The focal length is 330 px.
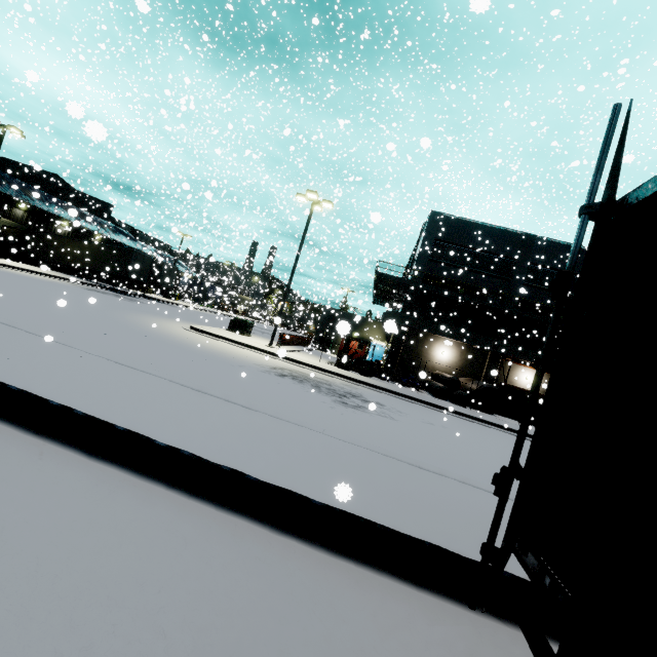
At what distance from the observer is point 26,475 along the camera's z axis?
3.40m

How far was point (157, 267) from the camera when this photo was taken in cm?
3694

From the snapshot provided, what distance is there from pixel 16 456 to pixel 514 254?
3201 centimetres

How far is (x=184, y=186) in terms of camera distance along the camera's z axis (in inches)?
287

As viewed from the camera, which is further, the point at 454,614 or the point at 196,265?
the point at 196,265

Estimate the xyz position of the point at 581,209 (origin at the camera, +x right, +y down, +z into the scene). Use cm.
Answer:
(135, -63, 176)

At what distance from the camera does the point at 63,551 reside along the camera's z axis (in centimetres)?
266

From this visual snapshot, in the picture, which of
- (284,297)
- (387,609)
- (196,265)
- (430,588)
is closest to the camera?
(387,609)

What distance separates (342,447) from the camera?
5.85 meters

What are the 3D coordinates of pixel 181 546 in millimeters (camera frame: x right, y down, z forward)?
(-1384, 2049, 3086)

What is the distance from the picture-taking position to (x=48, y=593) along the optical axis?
7.55ft

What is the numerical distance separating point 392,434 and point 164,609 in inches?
285

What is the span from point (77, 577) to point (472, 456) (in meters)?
9.26

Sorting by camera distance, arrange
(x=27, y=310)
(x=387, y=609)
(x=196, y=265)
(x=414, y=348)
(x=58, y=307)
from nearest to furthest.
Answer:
1. (x=387, y=609)
2. (x=27, y=310)
3. (x=58, y=307)
4. (x=414, y=348)
5. (x=196, y=265)

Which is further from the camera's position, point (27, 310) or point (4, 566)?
point (27, 310)

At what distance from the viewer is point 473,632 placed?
312 cm

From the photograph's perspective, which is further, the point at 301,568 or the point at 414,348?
the point at 414,348

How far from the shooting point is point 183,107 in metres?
8.40

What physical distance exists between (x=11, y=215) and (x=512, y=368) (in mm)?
51769

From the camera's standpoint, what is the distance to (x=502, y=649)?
301 centimetres

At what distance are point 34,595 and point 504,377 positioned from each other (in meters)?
28.9

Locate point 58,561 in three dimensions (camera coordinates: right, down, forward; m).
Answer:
(-2.12, 1.82, 2.57)

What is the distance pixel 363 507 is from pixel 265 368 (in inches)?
410
